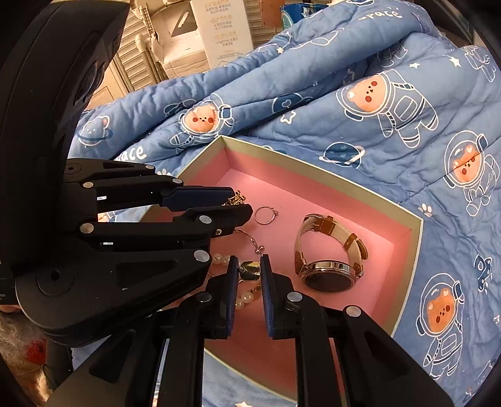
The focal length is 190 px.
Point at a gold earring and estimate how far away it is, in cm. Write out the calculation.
Pixel: (250, 270)
Opposite edges: (249, 260), (249, 280)
Apparent size = 280 − 260 = 20 px
True size ≈ 1.3 cm
Depth = focal length × true size ÷ apparent size = 190 × 1.3 ÷ 20 = 12.3 cm
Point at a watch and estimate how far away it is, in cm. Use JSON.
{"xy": [329, 254], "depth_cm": 15.2}
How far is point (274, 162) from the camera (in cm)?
16.6
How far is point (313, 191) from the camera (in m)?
0.166
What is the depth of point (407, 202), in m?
0.160
